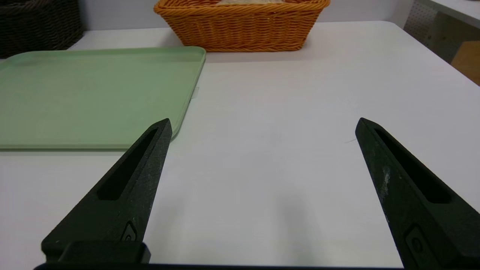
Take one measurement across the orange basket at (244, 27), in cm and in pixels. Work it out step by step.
Physical size: about 24.4 cm
Edges: (170, 25), (312, 25)
Size in pixels = 312 - 170 = 142 px
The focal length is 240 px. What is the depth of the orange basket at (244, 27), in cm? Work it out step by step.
Distance = focal length * physical size / size in pixels = 240 * 24.4 / 142 = 41.2 cm
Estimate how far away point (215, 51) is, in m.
0.46
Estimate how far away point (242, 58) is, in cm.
44.0
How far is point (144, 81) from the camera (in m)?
0.39
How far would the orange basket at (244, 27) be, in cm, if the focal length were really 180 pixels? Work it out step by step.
Distance = focal length * physical size / size in pixels = 180 * 24.4 / 142 = 30.9 cm
